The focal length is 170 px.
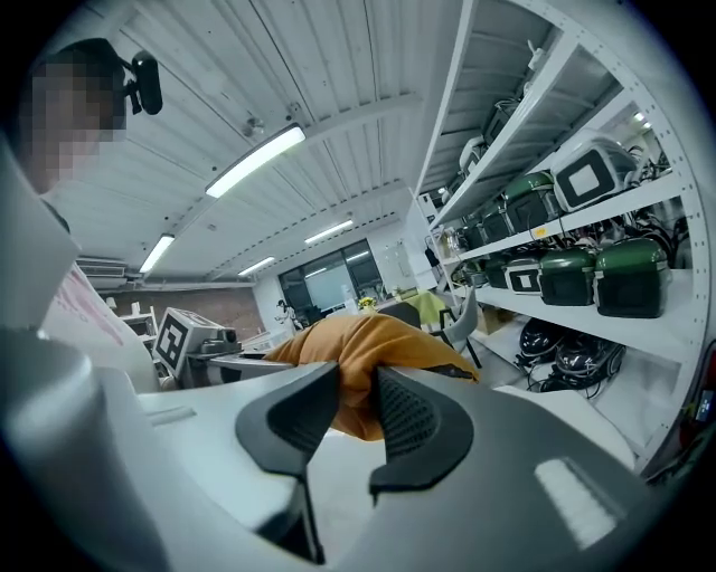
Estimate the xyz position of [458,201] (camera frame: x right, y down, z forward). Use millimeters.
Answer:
(745, -585, 1081)

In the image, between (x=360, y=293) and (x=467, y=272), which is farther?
(x=360, y=293)

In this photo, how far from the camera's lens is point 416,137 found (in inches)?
77.87

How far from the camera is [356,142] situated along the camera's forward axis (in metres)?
1.923

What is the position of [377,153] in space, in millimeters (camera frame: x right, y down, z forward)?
(309, -1978, 2263)

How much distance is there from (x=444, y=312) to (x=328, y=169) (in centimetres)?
249.1

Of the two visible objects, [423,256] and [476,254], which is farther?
[423,256]

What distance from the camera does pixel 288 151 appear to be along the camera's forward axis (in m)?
1.501

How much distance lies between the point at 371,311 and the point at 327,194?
7.773 feet

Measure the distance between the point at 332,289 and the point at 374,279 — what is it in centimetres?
112.4

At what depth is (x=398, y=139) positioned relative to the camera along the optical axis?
2.049m

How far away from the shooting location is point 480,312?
55.49 inches

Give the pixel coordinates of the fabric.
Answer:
(375, 335)

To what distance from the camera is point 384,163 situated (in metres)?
2.554

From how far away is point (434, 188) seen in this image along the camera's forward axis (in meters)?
1.740

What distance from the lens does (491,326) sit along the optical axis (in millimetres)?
1356

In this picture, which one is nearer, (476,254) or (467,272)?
(476,254)

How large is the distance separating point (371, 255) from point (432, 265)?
1748mm
